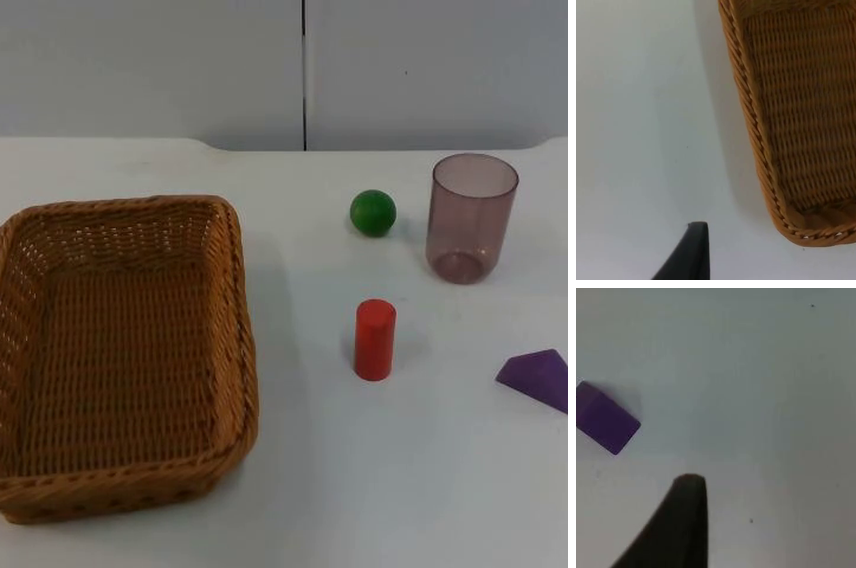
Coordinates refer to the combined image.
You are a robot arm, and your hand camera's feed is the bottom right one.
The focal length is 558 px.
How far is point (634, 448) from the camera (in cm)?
40.3
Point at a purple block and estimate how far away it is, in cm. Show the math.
Pixel: (600, 417)
Opposite edges: (585, 433), (613, 399)
Size in the image = √((613 - 585)² + (433 - 399)²) = 44 px
Actual size ≈ 3.0 cm
Depth = focal length · actual size / size in the image = 558 · 3.0 / 44 = 38.0 cm
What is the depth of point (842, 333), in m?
0.426
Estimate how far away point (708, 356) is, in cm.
42.6
